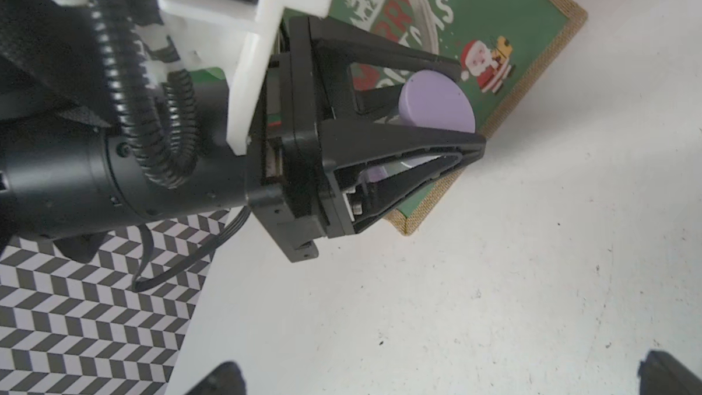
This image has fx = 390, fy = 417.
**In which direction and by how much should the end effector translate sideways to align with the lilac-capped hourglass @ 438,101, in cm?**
right: 0.8

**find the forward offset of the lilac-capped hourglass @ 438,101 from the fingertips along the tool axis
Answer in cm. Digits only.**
12.9

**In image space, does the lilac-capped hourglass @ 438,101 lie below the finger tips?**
no

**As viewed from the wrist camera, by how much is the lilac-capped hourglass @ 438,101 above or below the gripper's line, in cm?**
up: 2.2

